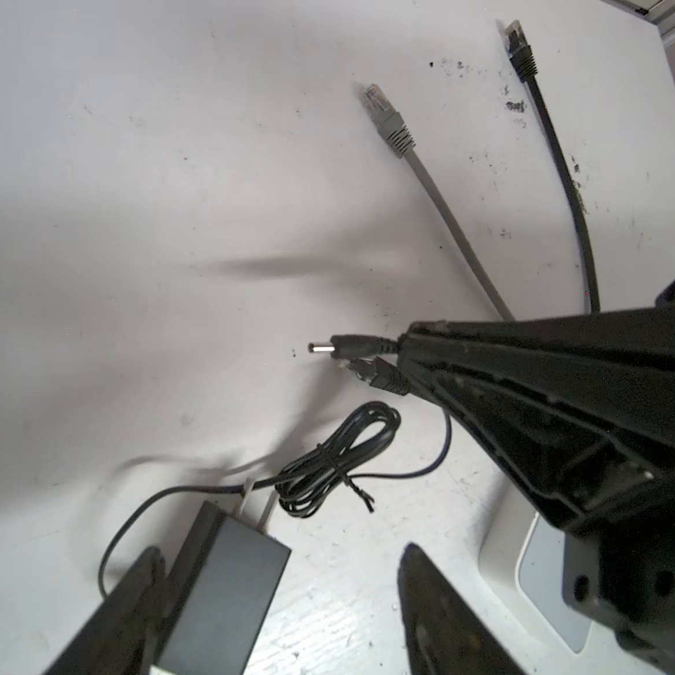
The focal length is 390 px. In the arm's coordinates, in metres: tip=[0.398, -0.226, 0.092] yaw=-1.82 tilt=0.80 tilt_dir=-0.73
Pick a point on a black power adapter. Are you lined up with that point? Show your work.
Black power adapter: at (226, 593)
Going straight down, the gripper lands at: (211, 521)
Error right in the picture ≈ 0.006 m
Error up in the picture ≈ -0.023 m
Picture right, in the arm's axes = (cos(yaw), sin(yaw)) = (cos(-1.82), sin(-1.82)) = (-0.247, -0.969)
Picture up, in the arm's axes = (-sin(yaw), cos(yaw)) = (0.969, -0.247)
Move = error right × picture right + error up × picture up = 0.006 × (-0.247, -0.969) + (-0.023) × (0.969, -0.247) = (-0.024, 0.000) m
Goal = tip + move = (0.398, -0.226) + (-0.024, 0.000) = (0.374, -0.226) m
Distance to move = √((-0.024)² + 0.000²) = 0.024 m
Lined up (within 0.02 m)? 0.024 ≥ 0.02, so no
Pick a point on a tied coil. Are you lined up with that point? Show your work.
Tied coil: at (333, 464)
Going straight down, the gripper lands at: (211, 521)
Error right in the picture ≈ 0.053 m
Error up in the picture ≈ 0.016 m
Picture right, in the arm's axes = (cos(yaw), sin(yaw)) = (cos(-1.82), sin(-1.82)) = (-0.247, -0.969)
Picture up, in the arm's axes = (-sin(yaw), cos(yaw)) = (0.969, -0.247)
Move = error right × picture right + error up × picture up = 0.053 × (-0.247, -0.969) + 0.016 × (0.969, -0.247) = (0.002, -0.055) m
Goal = tip + move = (0.398, -0.226) + (0.002, -0.055) = (0.400, -0.281) m
Distance to move = √(0.002² + (-0.055)²) = 0.055 m
Lined up (within 0.02 m)? 0.055 ≥ 0.02, so no
